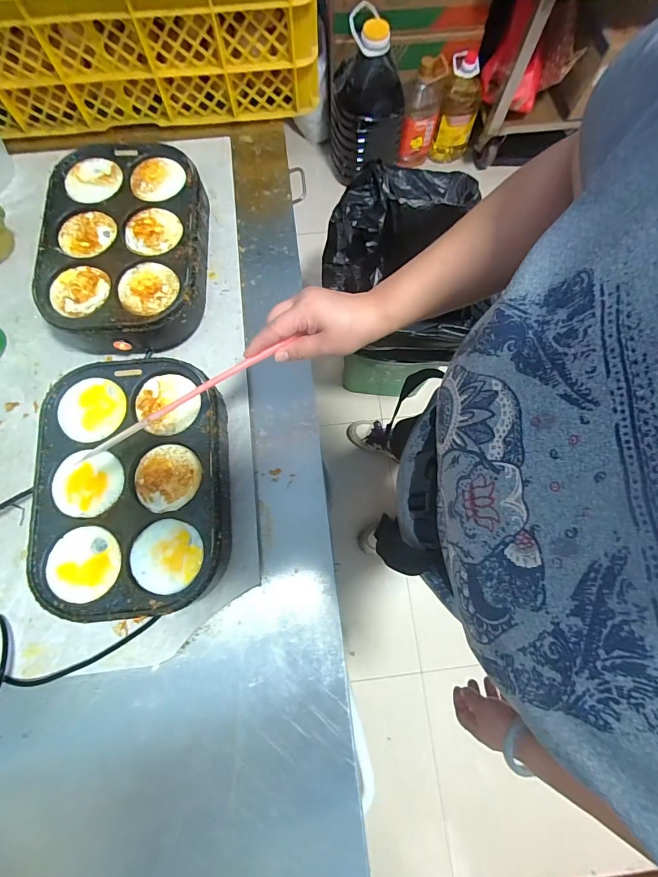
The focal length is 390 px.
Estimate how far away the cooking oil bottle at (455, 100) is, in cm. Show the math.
Edges: (473, 51), (446, 163)
True size ≈ 43.1 cm
Size in the image = √((473 - 446)² + (163 - 51)²) = 115 px
Depth = focal length × true size / size in the image = 390 × 43.1 / 115 = 146.2 cm
